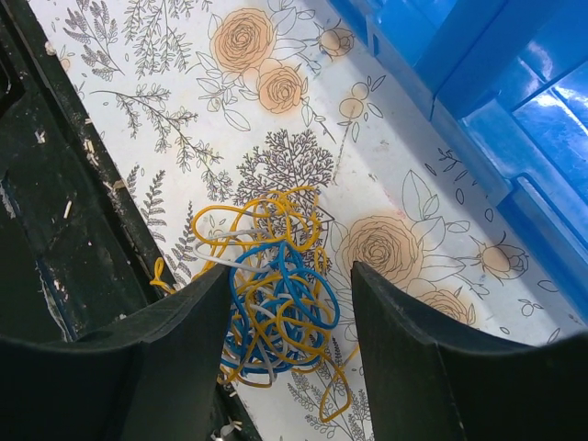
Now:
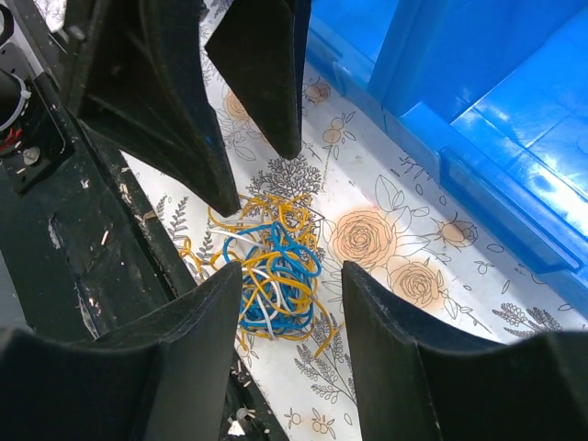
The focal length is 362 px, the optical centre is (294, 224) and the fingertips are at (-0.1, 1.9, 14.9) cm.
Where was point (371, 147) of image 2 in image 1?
[402, 130]
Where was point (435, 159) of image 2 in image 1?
[502, 186]
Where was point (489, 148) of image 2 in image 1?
[562, 150]
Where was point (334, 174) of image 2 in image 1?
[351, 162]
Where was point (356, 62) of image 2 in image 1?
[404, 19]
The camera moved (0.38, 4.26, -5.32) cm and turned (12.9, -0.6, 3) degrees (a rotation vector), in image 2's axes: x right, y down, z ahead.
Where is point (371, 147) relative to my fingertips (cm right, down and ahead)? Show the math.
Same point in image 1: (402, 130)
Lens distortion: small
Without the rotation = (402, 130) rotated by (-12.9, 0.6, -3) degrees = (400, 208)
Shift in y = 208 − 147 = 61 px
Pixels from centre = 208 − 224 = -16 px
Depth = (focal length × move down − pixels from centre × move ahead) ÷ shift = (362 × 4.26 − (-16) × (-5.32)) ÷ 61 = (1542.12 − 85.12) ÷ 61 = 1457 ÷ 61 = 23.9 cm
Right of the camera = (x − centre x) × depth ÷ focal length = (371 − 294) × 23.9 ÷ 362 = 5.1 cm
Down from the camera = (y − centre y) × depth ÷ focal length = (147 − 224) × 23.9 ÷ 362 = -5.1 cm
Offset = (right, down, depth) − fingertips = (5.1, -5.1, 23.9) − (-0.1, 1.9, 14.9) = (5.2, -7.0, 9.0) cm
If I closed now, would that point be between the fingertips? no
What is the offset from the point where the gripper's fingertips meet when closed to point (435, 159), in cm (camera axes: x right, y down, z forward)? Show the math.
Same point in image 1: (502, 186)
Lens distortion: small
Without the rotation = (502, 186) rotated by (-12.9, 0.6, -3) degrees = (507, 257)
Shift in y = 257 − 159 = 98 px
Pixels from centre = 257 − 224 = 33 px
Depth = (focal length × move down − pixels from centre × move ahead) ÷ shift = (362 × 4.26 − 33 × (-5.32)) ÷ 98 = (1542.12 − (-175.56)) ÷ 98 = 1717.68 ÷ 98 = 17.5 cm
Right of the camera = (x − centre x) × depth ÷ focal length = (435 − 294) × 17.5 ÷ 362 = 6.8 cm
Down from the camera = (y − centre y) × depth ÷ focal length = (159 − 224) × 17.5 ÷ 362 = -3.1 cm
Offset = (right, down, depth) − fingertips = (6.8, -3.1, 17.5) − (-0.1, 1.9, 14.9) = (6.9, -5.0, 2.6) cm
If I closed now, would that point be between the fingertips? no
